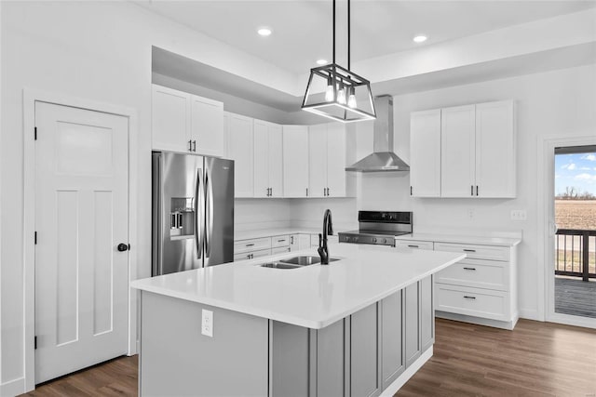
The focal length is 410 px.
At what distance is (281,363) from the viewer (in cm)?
177

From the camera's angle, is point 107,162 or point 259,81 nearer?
point 107,162

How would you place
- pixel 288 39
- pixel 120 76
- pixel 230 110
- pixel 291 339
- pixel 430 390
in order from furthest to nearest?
pixel 230 110 → pixel 288 39 → pixel 120 76 → pixel 430 390 → pixel 291 339

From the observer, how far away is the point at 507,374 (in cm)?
306

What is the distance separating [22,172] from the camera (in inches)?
108

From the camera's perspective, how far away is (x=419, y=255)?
3139 mm

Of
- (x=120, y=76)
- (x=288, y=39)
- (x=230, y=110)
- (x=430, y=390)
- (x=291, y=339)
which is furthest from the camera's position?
(x=230, y=110)

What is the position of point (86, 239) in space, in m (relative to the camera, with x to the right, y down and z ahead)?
(-1.63, 0.31, 3.12)

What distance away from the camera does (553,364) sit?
3.23 meters

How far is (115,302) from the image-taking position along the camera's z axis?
10.9ft

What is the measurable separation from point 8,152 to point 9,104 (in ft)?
1.03

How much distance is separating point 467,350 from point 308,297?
2.36 metres

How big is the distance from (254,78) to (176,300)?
3.18 metres

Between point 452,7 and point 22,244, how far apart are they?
12.4ft

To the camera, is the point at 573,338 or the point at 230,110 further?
the point at 230,110

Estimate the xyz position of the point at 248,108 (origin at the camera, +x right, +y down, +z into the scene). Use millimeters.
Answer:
(-687, -1246, 5609)

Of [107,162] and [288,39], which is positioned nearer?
[107,162]

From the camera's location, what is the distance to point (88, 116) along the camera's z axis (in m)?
3.12

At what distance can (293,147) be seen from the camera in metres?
5.69

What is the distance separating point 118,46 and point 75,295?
2.00 m

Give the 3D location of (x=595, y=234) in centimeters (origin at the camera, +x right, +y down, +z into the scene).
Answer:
(304, 37, 415)

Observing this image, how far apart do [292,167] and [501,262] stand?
113 inches

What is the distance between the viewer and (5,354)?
266 cm
